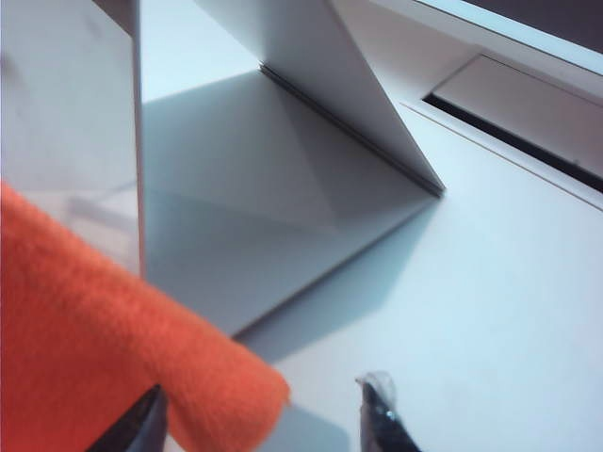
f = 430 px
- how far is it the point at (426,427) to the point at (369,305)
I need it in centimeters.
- Around 6.5 centimetres, point to point.
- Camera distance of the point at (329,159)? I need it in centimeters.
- The depth is 29.7 centimetres.
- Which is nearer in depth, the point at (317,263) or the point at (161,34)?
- It looks like the point at (317,263) is nearer.
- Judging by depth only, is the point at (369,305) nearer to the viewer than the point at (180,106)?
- yes
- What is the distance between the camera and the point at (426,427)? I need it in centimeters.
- Estimated at 19.8 centimetres.
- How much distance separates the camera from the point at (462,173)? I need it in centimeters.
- It's about 29.7 centimetres away.
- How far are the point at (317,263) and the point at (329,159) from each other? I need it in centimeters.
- Somewhere around 8.9 centimetres.
